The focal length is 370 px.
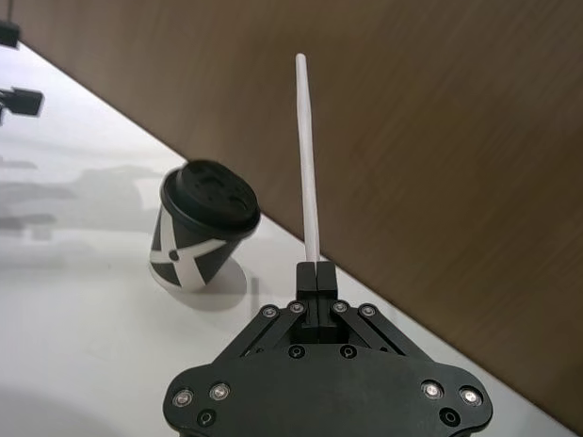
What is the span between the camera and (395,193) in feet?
1.442

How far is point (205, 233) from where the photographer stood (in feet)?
0.965

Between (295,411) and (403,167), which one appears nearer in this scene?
(295,411)

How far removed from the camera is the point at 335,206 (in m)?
0.473

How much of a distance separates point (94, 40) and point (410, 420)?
61.0cm

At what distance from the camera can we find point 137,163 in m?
0.477

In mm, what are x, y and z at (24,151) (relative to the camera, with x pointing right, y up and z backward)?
(-288, 73, -394)

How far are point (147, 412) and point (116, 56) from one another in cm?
46.9

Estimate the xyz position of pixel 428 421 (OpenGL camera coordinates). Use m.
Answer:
(0.035, -0.053, -0.095)

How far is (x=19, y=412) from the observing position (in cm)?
22.8

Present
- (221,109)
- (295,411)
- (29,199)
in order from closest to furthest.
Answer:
(295,411) → (29,199) → (221,109)

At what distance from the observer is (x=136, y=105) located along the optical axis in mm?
532

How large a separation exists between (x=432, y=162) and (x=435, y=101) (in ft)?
0.216

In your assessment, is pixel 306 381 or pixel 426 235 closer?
pixel 306 381

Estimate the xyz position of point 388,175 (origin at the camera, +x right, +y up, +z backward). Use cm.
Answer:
(11.4, 5.0, -43.5)

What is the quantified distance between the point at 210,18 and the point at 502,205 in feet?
1.324

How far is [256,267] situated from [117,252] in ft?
0.503

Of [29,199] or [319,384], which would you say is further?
[29,199]

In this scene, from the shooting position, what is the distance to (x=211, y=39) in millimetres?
454

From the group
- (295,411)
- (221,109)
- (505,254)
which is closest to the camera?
(295,411)

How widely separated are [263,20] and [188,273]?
300 mm

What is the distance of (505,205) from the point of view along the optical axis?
401 mm

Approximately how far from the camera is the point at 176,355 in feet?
1.007
